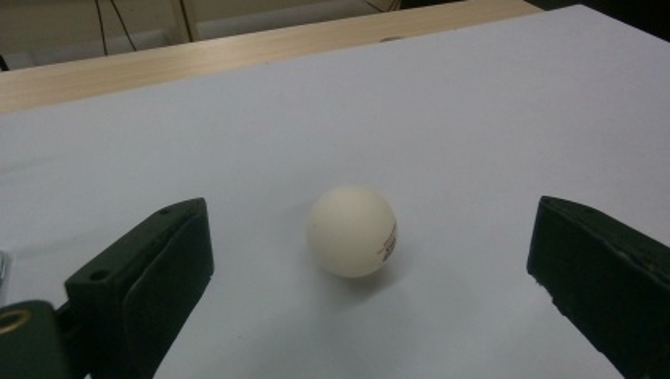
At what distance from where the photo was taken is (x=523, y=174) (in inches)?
8.27

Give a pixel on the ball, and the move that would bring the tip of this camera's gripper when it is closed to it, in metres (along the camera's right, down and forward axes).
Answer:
(353,232), offset (-0.003, 0.009, 0.021)

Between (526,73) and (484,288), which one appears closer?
(484,288)

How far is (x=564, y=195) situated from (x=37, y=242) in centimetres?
27.9

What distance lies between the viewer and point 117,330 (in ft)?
0.178

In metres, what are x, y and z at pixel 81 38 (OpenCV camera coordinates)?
(-0.800, -0.477, 1.072)

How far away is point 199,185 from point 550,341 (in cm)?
18.3

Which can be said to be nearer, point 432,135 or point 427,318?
point 427,318

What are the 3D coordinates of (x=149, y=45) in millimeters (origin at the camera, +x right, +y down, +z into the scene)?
(-651, -508, 1193)

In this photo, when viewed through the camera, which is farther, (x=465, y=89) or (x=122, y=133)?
(x=465, y=89)

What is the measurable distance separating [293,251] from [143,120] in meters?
0.138

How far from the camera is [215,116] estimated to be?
0.745ft

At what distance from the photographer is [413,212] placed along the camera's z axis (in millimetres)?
185

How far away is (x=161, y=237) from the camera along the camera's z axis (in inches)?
2.50

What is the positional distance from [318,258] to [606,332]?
9.8cm

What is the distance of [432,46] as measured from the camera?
0.313 meters

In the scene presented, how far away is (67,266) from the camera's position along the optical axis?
15.2 cm

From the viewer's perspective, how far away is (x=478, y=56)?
1.011ft
